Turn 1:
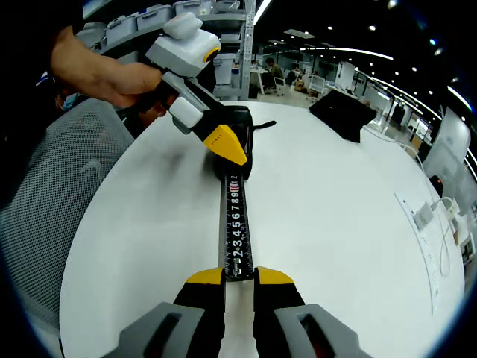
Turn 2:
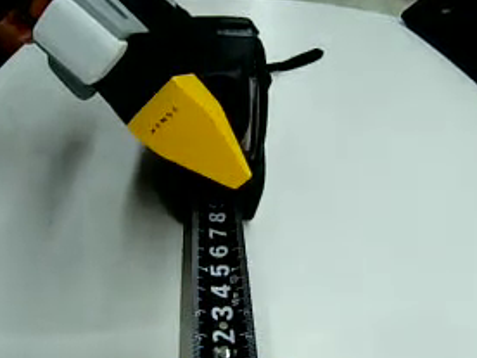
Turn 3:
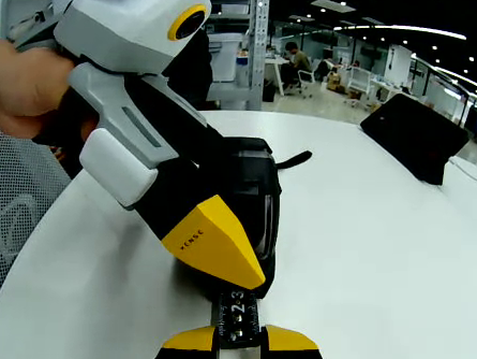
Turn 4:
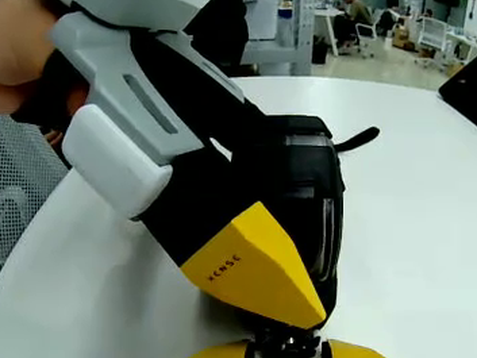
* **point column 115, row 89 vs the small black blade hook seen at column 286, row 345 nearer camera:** Point column 115, row 89
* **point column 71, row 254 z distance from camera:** 0.186 meters
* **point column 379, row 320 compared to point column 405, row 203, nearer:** Point column 379, row 320
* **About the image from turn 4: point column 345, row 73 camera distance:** 2.898 meters
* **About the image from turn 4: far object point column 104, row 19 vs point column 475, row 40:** Point column 475, row 40
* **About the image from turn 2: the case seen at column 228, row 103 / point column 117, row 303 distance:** 0.101 meters
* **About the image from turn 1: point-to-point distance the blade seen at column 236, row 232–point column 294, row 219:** 0.078 meters
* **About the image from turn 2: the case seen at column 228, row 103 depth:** 0.158 meters
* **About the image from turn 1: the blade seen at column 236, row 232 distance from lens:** 0.132 meters
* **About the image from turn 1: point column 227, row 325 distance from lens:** 0.095 meters
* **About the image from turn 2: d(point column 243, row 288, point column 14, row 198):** 0.147 meters
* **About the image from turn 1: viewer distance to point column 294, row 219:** 0.174 meters
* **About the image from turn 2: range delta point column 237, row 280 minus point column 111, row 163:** -0.078 meters
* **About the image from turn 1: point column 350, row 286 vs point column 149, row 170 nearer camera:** Point column 350, row 286
